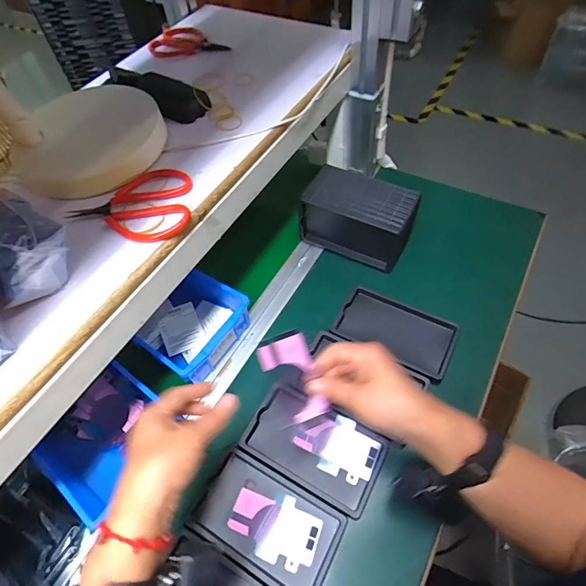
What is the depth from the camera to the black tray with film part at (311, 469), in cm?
46.3
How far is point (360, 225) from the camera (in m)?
0.556
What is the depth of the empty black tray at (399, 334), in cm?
54.4
